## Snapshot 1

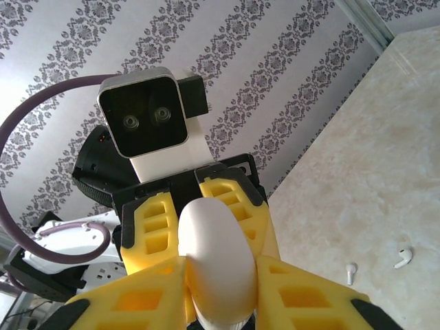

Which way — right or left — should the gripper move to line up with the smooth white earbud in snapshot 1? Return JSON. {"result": "right"}
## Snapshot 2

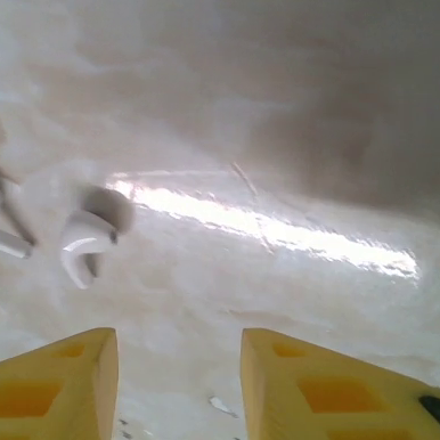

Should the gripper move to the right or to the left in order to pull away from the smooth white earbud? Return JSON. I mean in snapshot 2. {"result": "right"}
